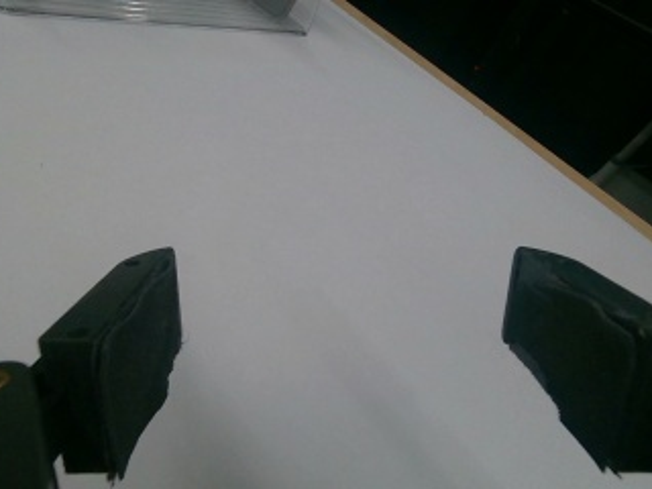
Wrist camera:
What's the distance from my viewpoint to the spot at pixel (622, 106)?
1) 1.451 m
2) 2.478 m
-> 1) 1.451 m
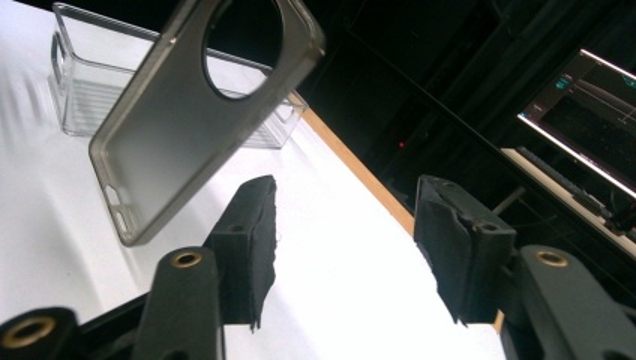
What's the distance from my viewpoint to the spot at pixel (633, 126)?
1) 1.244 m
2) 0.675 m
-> 1) 1.244 m
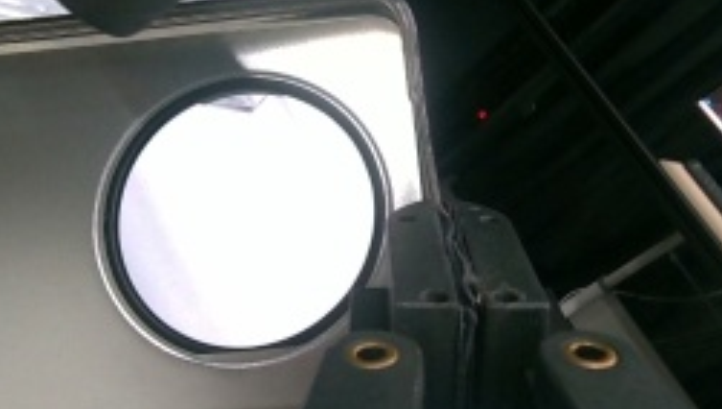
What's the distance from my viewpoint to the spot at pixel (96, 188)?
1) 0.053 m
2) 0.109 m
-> 2) 0.109 m
